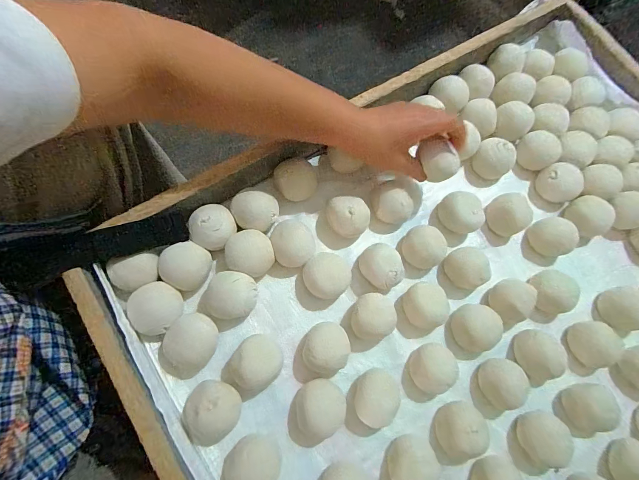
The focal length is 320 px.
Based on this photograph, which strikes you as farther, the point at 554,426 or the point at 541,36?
the point at 541,36

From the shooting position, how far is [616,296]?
42.7 cm

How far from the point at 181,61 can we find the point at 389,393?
1.241 feet

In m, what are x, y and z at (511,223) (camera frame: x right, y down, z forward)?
(0.259, -0.022, 0.434)

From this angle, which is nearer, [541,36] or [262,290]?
[262,290]

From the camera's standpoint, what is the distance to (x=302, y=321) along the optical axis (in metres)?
0.39

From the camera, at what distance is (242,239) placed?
37.7 cm

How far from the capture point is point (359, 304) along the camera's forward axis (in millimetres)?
380

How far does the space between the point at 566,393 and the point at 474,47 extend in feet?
1.56

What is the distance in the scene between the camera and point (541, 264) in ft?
1.48

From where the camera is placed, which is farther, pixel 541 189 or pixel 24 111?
pixel 541 189

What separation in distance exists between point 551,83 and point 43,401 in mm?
761

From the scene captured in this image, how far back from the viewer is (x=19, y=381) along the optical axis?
230 mm

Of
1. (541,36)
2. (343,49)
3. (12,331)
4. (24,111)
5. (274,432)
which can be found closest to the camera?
(24,111)

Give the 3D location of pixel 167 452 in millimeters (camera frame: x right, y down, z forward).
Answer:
(-138, 193, 293)

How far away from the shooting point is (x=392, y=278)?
37.8 centimetres

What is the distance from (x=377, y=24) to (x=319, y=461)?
1.17m

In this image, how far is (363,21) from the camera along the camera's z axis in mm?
1027

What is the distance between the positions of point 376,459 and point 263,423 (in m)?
0.13

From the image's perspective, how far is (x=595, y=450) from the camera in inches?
14.93

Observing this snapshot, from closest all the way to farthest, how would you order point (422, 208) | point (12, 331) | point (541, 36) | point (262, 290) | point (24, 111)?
point (24, 111)
point (12, 331)
point (262, 290)
point (422, 208)
point (541, 36)

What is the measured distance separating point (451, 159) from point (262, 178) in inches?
9.26

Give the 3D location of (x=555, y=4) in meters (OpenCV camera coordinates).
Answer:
(0.362, -0.360, 0.494)
